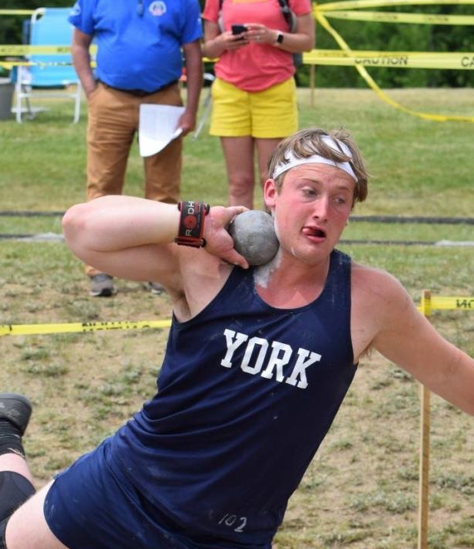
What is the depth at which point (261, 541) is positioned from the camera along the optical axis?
377 centimetres

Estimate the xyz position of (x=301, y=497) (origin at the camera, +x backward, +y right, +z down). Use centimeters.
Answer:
(-704, 34, 117)

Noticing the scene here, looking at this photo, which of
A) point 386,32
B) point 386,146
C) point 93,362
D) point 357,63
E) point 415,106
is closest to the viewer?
point 93,362

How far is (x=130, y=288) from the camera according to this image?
9.02 m

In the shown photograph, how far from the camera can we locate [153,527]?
3702mm

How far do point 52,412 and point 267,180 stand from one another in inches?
164

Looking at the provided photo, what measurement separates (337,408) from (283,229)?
528mm

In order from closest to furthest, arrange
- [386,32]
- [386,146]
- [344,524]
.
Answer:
[344,524]
[386,146]
[386,32]

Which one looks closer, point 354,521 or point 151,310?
point 354,521

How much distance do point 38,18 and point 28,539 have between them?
20.3 meters

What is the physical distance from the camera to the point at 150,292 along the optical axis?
8877mm

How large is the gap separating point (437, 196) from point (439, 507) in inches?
346

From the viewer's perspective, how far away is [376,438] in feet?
24.3

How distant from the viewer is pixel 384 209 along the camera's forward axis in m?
14.7

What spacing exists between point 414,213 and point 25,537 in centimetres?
1088

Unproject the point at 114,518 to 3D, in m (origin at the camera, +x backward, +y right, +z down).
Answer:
(-3.75, -0.34, 0.68)

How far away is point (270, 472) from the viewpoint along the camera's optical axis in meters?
3.64

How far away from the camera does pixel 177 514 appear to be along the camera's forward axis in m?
3.65

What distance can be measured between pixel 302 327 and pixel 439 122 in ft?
56.3

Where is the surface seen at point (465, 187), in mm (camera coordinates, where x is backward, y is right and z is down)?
(-15786, 2685, -1018)

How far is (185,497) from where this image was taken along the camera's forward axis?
3634mm

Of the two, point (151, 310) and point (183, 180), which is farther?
point (183, 180)

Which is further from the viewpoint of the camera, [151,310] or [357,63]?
[357,63]
